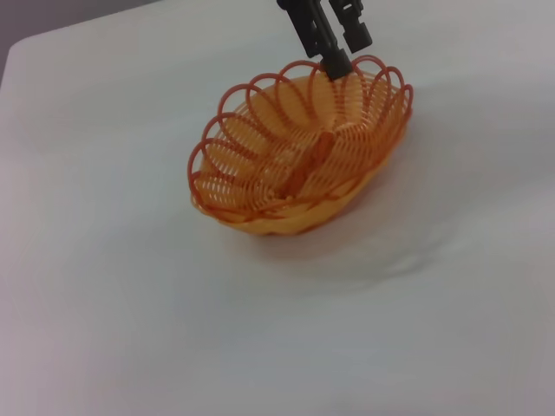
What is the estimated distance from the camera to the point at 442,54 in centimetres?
49.9

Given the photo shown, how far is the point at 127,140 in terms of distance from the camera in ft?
1.548

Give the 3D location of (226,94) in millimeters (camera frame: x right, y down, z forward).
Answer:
(-54, -110, 503)

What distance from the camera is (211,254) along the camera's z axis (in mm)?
343

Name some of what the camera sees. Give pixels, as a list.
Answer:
- basket [295, 165]

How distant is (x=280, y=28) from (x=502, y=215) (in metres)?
0.381

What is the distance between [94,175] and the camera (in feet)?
1.432

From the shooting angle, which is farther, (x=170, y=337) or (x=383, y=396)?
(x=170, y=337)

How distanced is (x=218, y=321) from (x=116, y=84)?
35.8 centimetres

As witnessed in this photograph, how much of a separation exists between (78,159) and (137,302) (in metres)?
0.194

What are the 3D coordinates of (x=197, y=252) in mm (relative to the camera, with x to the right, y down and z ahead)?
(-57, 29, 347)

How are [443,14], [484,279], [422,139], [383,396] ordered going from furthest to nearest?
[443,14] > [422,139] > [484,279] > [383,396]

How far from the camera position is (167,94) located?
1.728ft

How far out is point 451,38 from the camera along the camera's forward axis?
522 millimetres

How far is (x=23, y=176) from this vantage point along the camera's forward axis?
1.486 feet

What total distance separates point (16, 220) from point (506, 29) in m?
0.472

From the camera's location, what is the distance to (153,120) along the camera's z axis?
0.492 metres

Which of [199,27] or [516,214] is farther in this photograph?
[199,27]
